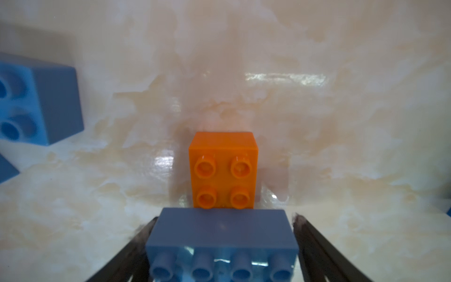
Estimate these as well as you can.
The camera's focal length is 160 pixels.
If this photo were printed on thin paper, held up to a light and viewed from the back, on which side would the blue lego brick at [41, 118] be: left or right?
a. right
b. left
a
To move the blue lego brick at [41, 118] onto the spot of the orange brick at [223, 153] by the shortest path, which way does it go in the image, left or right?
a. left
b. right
b
